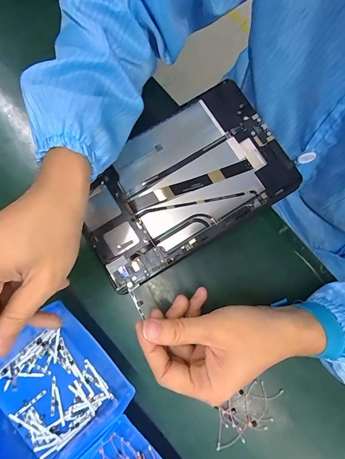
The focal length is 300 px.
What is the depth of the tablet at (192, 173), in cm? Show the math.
Endpoints: (88, 239), (268, 129)
Physical size ~ 24.0 cm
Apparent size = sqrt((268 - 88)**2 + (239 - 129)**2) = 211 px
Depth = focal length * physical size / apparent size = 300 * 24.0 / 211 = 34.1 cm
